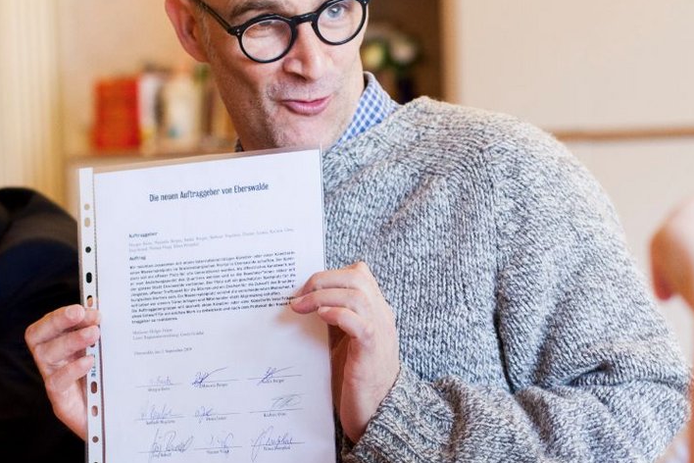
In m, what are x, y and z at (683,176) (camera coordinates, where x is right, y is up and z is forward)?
(0.82, 0.13, 3.68)

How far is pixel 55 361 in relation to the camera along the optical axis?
55.9 inches

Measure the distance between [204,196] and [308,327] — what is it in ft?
0.52

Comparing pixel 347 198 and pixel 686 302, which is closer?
pixel 686 302

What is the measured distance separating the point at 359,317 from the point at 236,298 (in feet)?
0.41

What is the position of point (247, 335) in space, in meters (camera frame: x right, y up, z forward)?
(-0.09, -0.10, 1.36)

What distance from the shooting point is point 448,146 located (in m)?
1.63

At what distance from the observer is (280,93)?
1.65m

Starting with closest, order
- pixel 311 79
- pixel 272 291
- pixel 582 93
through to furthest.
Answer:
pixel 272 291
pixel 311 79
pixel 582 93

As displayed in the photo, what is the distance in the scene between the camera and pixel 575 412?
1405 mm

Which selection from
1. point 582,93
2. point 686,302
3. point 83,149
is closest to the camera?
point 686,302

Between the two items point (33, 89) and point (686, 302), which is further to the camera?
point (33, 89)

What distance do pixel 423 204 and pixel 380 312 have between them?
26 cm

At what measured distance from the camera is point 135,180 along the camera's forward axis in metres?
1.41

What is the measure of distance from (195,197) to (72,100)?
4.86m

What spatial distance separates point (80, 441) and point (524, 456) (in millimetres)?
701

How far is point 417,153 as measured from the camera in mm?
1641

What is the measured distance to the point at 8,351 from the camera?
1870 mm

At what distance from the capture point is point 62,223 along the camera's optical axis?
214 cm

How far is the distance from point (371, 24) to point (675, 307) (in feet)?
5.22

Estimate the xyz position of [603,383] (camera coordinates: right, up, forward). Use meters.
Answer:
(0.25, -0.15, 1.46)

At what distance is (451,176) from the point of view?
5.23ft
